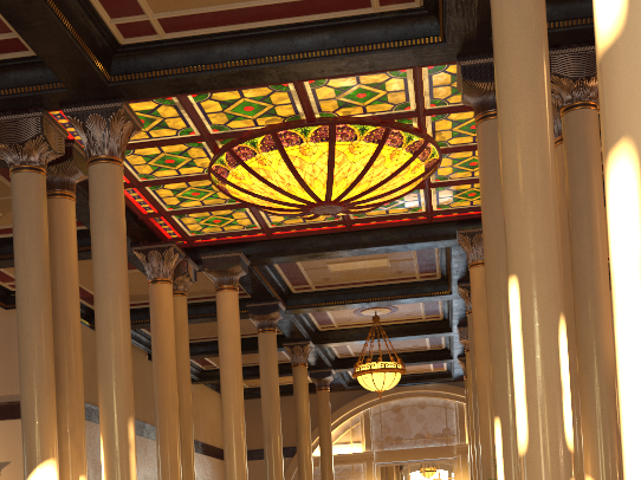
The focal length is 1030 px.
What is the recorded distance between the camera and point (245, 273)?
16.7m

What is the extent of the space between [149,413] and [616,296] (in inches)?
883

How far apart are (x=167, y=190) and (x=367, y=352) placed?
44.5 feet

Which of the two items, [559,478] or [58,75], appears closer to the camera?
[559,478]

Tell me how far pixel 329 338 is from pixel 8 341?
755cm

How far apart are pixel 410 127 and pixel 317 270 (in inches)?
256

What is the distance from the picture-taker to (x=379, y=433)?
31.4 metres

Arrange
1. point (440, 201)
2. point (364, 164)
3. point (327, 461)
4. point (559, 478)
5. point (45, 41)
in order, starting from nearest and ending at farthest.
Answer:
1. point (559, 478)
2. point (45, 41)
3. point (364, 164)
4. point (440, 201)
5. point (327, 461)

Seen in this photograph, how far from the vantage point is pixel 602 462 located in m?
9.47

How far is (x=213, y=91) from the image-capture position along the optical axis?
37.7 feet

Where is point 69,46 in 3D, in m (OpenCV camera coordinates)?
(-2.26, -1.65, 9.88)

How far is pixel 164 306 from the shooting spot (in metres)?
15.5

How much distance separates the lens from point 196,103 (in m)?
11.9

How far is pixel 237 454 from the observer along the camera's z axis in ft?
51.1

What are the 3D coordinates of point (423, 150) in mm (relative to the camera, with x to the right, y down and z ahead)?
(1236, -1044, 13167)

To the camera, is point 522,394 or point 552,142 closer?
point 522,394

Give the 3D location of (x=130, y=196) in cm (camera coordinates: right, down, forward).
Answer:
(-259, -54, 1456)

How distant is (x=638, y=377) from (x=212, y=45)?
8.56 meters

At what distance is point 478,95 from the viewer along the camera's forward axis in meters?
10.6

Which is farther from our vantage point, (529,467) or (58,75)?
(58,75)

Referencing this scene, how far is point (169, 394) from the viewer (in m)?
15.2

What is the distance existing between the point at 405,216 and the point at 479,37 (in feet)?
19.9

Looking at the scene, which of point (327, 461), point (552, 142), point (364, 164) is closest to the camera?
point (552, 142)
